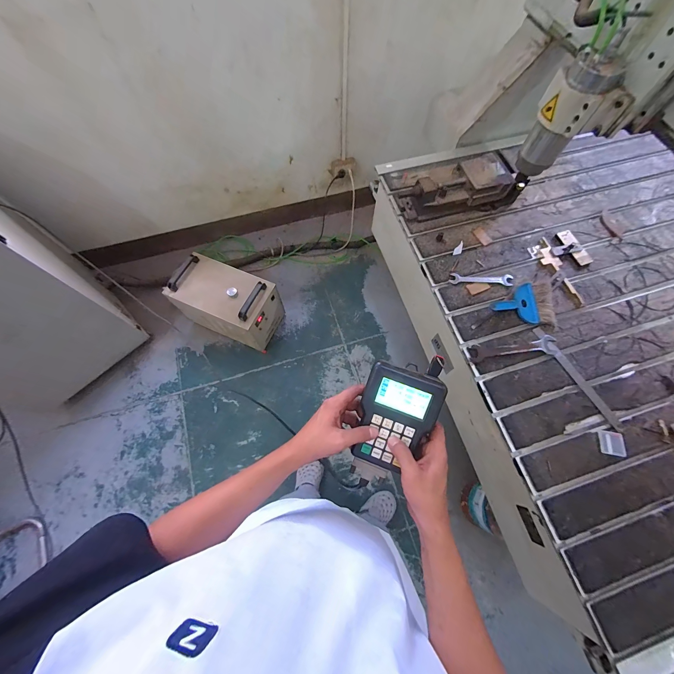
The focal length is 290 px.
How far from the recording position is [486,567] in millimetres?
1222

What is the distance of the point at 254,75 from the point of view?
1.206m

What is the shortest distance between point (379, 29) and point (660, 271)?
1370mm

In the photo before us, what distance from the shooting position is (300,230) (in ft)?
6.031

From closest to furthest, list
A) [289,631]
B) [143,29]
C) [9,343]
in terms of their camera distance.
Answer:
[289,631]
[143,29]
[9,343]

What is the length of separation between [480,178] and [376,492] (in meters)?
1.313

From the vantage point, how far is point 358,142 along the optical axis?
1.542 meters

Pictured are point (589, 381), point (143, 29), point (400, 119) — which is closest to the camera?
point (589, 381)

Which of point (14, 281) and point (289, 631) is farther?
point (14, 281)

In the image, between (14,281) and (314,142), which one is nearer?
(14,281)

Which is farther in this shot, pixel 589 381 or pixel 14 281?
pixel 14 281

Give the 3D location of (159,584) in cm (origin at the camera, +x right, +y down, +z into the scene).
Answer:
(-14.7, 20.5, 23.9)

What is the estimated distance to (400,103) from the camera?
4.650ft

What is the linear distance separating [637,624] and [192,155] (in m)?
2.244

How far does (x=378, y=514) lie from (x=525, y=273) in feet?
3.604

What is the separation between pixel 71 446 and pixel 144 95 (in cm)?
166.6

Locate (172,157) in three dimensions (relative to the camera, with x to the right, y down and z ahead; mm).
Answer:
(-849, -926, 1492)

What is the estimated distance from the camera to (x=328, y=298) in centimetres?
176.7

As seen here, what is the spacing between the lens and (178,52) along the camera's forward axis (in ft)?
3.602

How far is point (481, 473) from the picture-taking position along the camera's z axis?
3.031ft

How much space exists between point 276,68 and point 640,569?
1.937m

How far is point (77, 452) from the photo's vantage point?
55.56 inches

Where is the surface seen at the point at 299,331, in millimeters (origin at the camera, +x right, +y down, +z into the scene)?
(-212, -31, 1651)
